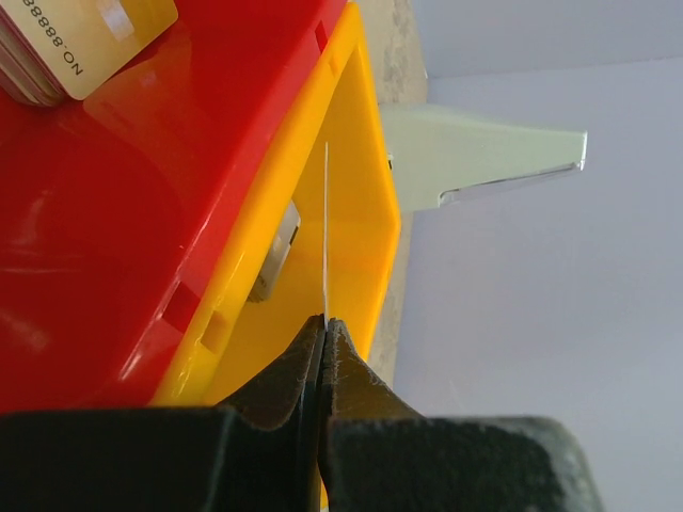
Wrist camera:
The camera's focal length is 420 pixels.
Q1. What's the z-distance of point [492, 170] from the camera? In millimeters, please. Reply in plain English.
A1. Point [492, 170] sits 398 millimeters from the camera.

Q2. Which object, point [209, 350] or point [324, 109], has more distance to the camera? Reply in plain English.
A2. Between point [209, 350] and point [324, 109], the greater distance from the camera belongs to point [324, 109].

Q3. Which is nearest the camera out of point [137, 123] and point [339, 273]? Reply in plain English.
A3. In the comparison between point [137, 123] and point [339, 273], the closer to the camera is point [137, 123].

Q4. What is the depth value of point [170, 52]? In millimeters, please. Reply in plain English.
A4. In this image, the depth of point [170, 52] is roughly 124 millimeters.

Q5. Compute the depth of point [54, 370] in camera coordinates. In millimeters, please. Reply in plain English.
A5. In this image, the depth of point [54, 370] is roughly 67 millimeters.

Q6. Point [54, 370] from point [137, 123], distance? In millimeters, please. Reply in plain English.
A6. The estimated distance from point [137, 123] to point [54, 370] is 64 millimeters.

